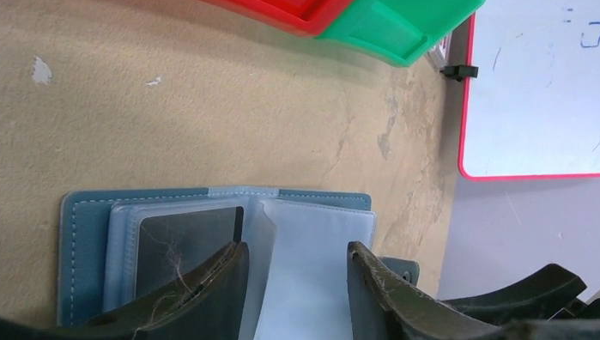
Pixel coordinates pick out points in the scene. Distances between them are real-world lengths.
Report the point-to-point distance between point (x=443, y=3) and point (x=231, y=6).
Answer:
16.4 centimeters
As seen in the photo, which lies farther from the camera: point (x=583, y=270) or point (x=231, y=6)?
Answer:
point (x=583, y=270)
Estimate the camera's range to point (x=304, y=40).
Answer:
21.5 centimeters
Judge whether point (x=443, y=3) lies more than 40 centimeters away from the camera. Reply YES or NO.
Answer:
NO
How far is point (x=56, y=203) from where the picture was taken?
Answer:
11.8 centimeters
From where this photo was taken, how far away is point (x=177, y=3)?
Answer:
14.5 centimeters
